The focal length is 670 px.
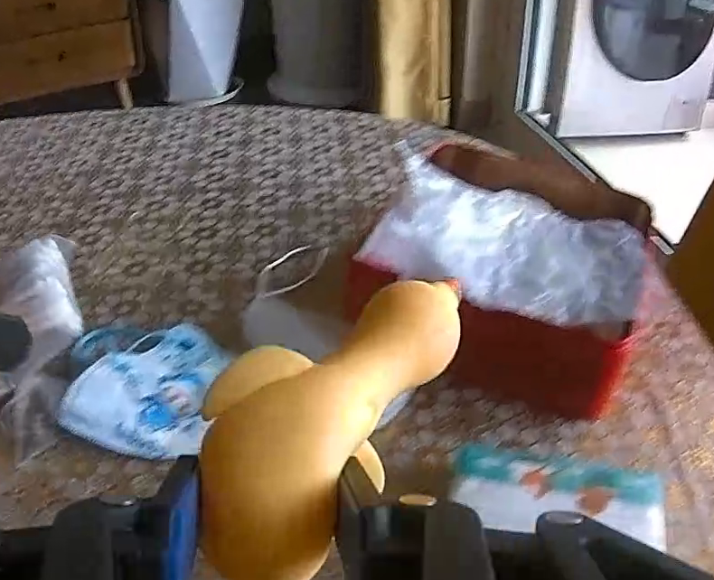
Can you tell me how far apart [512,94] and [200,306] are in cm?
136.4

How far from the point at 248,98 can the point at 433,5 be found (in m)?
0.632

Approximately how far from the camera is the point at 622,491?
320 mm

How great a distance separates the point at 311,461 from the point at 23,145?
67.4 centimetres

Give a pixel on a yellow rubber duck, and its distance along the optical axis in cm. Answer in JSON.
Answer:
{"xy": [285, 441], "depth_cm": 12.0}

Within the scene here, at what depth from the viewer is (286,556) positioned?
0.116 meters

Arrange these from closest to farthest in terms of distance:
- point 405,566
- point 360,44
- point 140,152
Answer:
point 405,566, point 140,152, point 360,44

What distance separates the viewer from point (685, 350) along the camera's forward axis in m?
0.436

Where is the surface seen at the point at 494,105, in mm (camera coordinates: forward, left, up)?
(1684, -367, 480)

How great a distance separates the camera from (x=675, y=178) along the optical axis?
68.95 inches

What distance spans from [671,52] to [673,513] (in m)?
1.808

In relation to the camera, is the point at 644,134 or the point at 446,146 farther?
the point at 644,134

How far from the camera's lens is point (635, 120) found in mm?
1854

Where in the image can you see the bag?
(42, 285)

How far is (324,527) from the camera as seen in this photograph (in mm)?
118

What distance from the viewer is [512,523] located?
0.305m

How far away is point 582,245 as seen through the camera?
422mm

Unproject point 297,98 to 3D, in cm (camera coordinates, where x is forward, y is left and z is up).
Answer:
(185.7, 16.0, 54.6)
